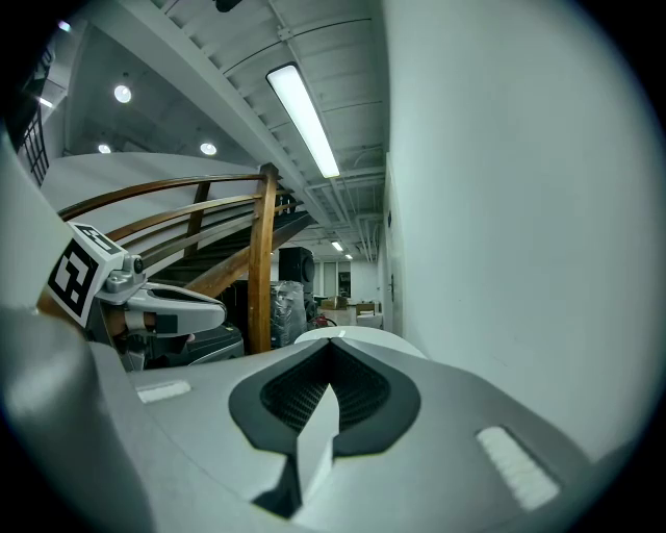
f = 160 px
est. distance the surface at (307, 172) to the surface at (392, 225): 1.313 metres
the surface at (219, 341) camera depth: 0.846 metres
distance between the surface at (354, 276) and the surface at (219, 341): 3.267 metres
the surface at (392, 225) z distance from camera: 1.486 metres
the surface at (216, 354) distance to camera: 0.805 metres
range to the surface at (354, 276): 3.851 metres
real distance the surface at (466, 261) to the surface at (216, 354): 1.308 metres
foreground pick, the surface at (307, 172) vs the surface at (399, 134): the surface at (399, 134)
